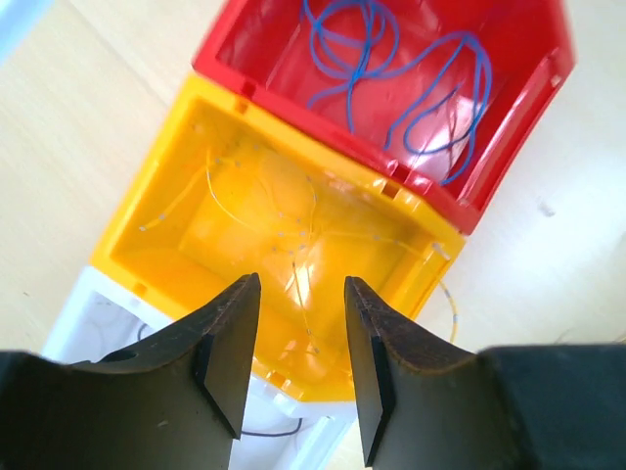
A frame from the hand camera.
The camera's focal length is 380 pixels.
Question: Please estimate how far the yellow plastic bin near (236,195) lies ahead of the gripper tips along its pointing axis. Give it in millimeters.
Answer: That'd be 116mm.

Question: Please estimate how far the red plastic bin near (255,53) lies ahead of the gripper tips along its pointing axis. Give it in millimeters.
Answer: That'd be 149mm.

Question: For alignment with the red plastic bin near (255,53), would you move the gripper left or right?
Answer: Looks like left.

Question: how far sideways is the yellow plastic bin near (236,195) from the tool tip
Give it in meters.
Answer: 0.051m to the left or so.

